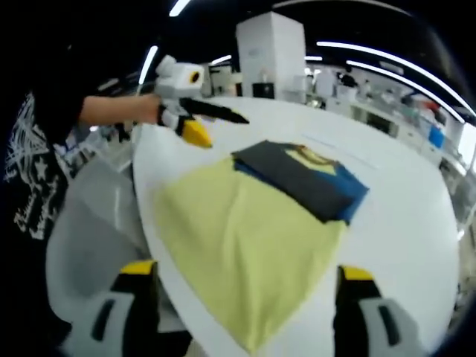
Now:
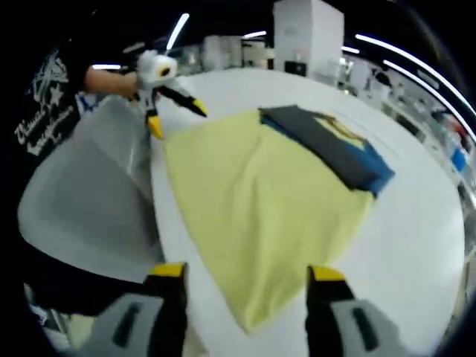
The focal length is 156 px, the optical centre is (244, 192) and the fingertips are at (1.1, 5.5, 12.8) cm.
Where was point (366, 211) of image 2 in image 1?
[340, 240]
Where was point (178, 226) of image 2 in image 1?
[176, 275]
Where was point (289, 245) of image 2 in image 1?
[273, 284]
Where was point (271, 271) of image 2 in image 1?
[262, 304]
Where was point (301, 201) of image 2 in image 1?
[278, 246]
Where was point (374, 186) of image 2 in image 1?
[347, 211]
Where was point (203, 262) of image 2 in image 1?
[204, 305]
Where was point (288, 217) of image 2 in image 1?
[269, 262]
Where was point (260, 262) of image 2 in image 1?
[251, 300]
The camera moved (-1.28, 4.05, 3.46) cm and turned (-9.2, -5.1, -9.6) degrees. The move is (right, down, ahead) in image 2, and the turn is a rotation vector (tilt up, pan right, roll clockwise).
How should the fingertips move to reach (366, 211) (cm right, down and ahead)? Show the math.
Match in image 1: (340, 240)
Lens distortion: too large to triangulate
Depth ~ 16.4 cm
Right of the camera ~ 16.7 cm
Down from the camera ~ 2.7 cm
From the fingertips = (right, down, depth) - fingertips = (16.7, 2.7, 16.4) - (1.1, 5.5, 12.8) = (15.6, -2.8, 3.6) cm
If I closed now, would that point be between the fingertips? no
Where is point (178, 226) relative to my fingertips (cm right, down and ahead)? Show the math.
Match in image 1: (176, 275)
Lens distortion: too large to triangulate
Depth ~ 16.6 cm
Right of the camera ~ -7.5 cm
Down from the camera ~ 4.0 cm
From the fingertips = (right, down, depth) - fingertips = (-7.5, 4.0, 16.6) - (1.1, 5.5, 12.8) = (-8.6, -1.5, 3.8) cm
If I closed now, would that point be between the fingertips? no
